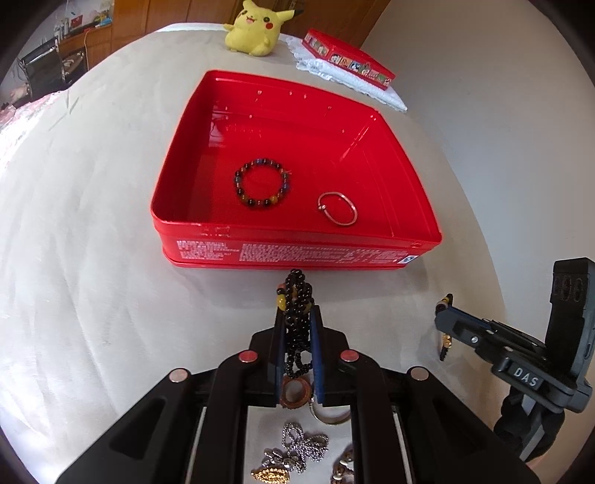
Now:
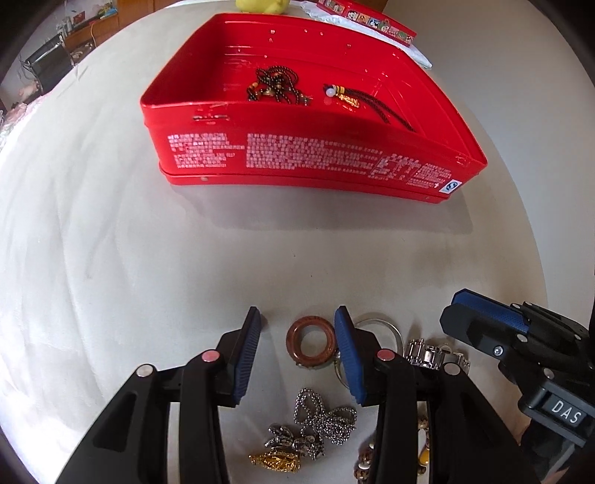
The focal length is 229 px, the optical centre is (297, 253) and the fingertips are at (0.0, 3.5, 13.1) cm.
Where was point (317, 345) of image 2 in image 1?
[297, 394]
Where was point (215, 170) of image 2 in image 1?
[213, 261]
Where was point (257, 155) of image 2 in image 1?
[249, 254]
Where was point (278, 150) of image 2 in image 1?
[266, 252]
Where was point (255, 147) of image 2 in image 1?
[248, 251]
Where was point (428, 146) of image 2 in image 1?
[388, 241]
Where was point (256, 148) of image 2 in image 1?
[248, 251]
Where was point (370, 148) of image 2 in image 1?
[339, 248]
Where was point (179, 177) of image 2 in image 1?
[182, 264]
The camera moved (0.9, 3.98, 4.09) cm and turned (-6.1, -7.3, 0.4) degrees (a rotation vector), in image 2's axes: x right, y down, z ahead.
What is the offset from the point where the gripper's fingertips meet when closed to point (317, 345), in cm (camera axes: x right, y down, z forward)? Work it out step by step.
Same point in image 1: (297, 394)
Lens distortion: too large to triangulate
Depth by eye: about 12.4 cm
Right of the camera: about 1.2 cm
Down from the camera: about 5.3 cm
From the fingertips = (right, down, depth) - fingertips = (1.2, 5.3, 12.4) - (0.0, 3.5, 13.1) = (1.2, 1.8, -0.7) cm
Is that point where the fingertips would close? maybe
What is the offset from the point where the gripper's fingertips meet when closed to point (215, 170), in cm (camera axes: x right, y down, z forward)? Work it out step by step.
Same point in image 1: (213, 261)
Lens distortion: too large to triangulate
Depth by eye: about 12.7 cm
Right of the camera: about -5.0 cm
Down from the camera: about -5.1 cm
From the fingertips = (right, down, depth) - fingertips = (-5.0, -5.1, 12.7) - (0.0, 3.5, 13.1) = (-5.0, -8.6, -0.4) cm
Is that point where the fingertips would close? no
